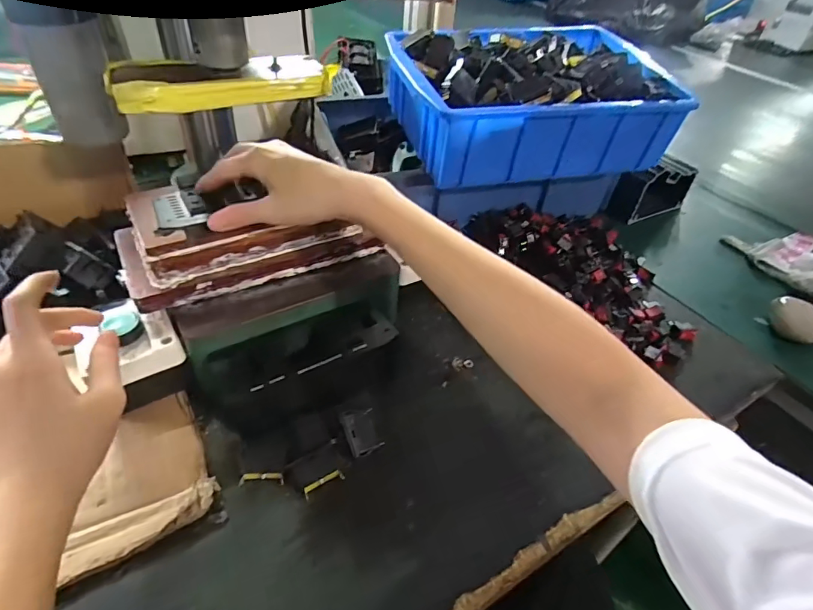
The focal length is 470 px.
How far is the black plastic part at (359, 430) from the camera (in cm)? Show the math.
Edges: (353, 410), (369, 454)
True span ~ 3.6 cm
Span in the image = sqrt((369 - 353)**2 + (454 - 410)**2) = 47 px
Depth = focal length * true span / span in the image = 470 * 3.6 / 47 = 36.0 cm
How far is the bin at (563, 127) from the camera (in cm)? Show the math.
Edges: (392, 112), (697, 102)
True span ~ 35.0 cm
Span in the image = sqrt((697 - 392)**2 + (112 - 102)**2) = 305 px
Depth = focal length * true span / span in the image = 470 * 35.0 / 305 = 53.9 cm
